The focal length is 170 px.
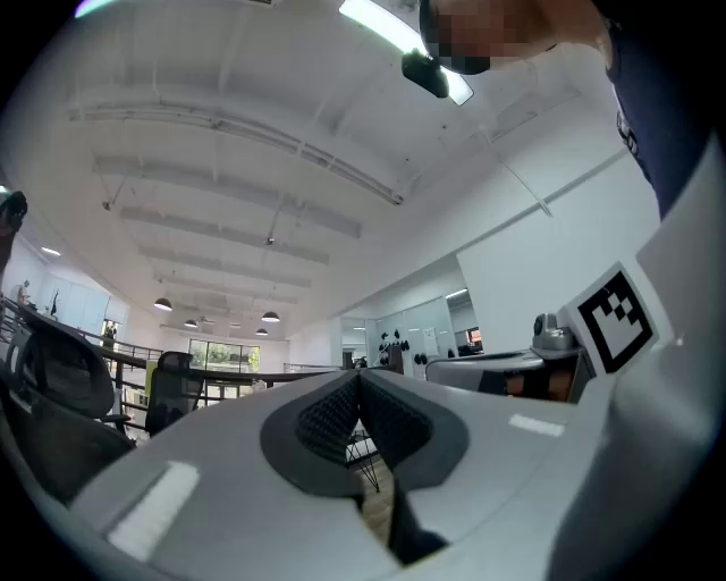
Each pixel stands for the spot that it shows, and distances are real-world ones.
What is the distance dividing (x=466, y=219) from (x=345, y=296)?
269.2 centimetres

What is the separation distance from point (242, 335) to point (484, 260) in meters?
8.127

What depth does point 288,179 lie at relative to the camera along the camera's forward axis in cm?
234.9

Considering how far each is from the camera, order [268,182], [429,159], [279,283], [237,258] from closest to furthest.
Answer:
[429,159], [268,182], [237,258], [279,283]

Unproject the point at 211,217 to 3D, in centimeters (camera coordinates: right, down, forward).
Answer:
(-308.5, -146.6, 280.7)

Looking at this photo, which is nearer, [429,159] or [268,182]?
[429,159]

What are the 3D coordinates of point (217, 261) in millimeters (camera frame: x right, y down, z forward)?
(-4157, -742, 4198)

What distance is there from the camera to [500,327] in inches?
51.38

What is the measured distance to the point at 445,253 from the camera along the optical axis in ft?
6.149

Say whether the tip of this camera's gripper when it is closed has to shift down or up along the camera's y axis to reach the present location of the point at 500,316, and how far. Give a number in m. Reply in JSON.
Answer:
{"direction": "down", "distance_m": 0.225}

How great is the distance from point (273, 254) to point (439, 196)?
3.974 m

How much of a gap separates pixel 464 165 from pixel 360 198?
5.676 ft

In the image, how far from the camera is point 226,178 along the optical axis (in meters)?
2.082

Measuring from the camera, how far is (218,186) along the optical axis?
2.090 m

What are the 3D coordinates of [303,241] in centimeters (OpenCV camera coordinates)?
(-129.6, -108.7, 390.0)

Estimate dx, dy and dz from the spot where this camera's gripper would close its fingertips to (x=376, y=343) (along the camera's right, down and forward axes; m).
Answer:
(0.576, 1.771, 5.204)

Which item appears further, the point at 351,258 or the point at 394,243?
the point at 351,258

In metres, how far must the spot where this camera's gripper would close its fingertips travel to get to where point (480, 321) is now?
1.857

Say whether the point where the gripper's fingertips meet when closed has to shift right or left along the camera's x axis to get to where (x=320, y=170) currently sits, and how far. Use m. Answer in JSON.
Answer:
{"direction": "left", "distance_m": 0.575}

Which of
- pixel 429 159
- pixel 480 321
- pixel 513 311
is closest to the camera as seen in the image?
pixel 513 311

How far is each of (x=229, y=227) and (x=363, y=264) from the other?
310.2cm

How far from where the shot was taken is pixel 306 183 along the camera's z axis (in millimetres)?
2468

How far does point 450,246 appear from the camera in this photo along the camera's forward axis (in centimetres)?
182.1

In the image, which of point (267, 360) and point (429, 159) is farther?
point (267, 360)

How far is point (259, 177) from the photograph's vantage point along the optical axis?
2.219 m

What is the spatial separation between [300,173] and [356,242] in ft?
5.902

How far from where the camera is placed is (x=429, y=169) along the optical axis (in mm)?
2183
